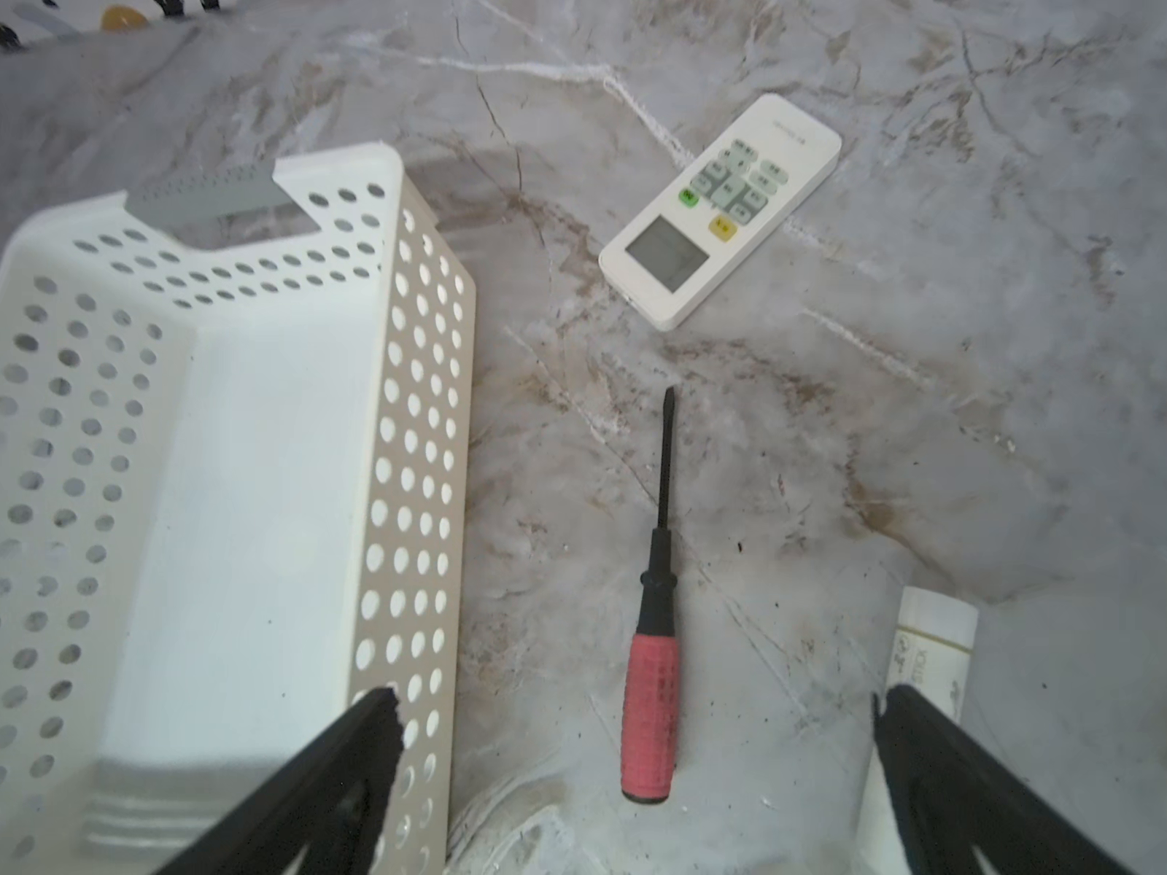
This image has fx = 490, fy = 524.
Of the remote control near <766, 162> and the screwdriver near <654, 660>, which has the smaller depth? screwdriver
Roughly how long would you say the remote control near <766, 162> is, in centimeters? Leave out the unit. 13.0
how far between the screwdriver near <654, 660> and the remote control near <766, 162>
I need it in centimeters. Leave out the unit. 22.8
